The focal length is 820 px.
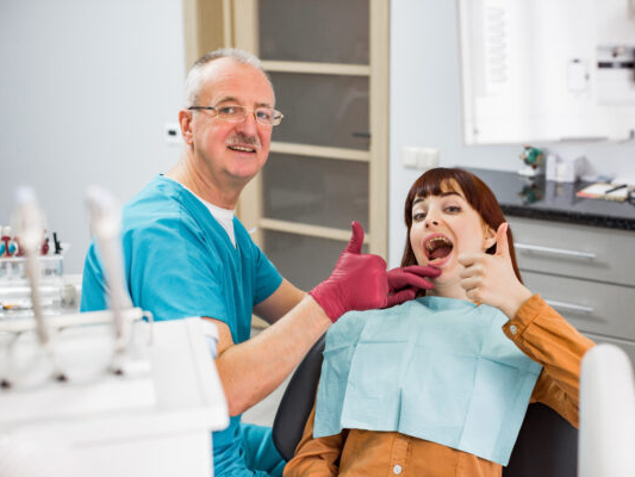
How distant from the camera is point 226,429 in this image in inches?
64.0

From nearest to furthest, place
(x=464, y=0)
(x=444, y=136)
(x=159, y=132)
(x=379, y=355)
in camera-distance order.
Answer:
(x=464, y=0) → (x=379, y=355) → (x=444, y=136) → (x=159, y=132)

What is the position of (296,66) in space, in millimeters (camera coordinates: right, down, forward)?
(-100, -805, 3849)

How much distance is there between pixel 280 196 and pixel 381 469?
2.63 meters

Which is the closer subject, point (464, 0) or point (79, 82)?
point (464, 0)

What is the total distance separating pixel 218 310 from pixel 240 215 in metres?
2.63

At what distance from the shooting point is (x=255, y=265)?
6.21ft

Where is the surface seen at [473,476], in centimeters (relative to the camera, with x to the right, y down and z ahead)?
(29, 44, 151)

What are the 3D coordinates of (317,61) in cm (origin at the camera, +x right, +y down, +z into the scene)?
(0, -83, 384)

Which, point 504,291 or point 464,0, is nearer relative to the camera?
point 464,0

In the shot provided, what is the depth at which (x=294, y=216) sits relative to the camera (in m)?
4.08

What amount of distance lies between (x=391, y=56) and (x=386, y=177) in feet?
1.73

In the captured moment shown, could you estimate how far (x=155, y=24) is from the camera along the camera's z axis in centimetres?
410

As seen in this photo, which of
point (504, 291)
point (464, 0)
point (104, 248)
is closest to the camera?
point (104, 248)

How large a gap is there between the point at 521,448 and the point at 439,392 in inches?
7.2

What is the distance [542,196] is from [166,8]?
2108 mm

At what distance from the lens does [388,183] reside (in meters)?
3.70

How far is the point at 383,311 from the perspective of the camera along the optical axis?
178 cm

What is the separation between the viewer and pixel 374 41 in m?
3.60

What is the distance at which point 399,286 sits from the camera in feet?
5.66

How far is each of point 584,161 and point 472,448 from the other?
79.5 inches

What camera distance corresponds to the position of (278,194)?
13.4ft

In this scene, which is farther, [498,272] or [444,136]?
[444,136]
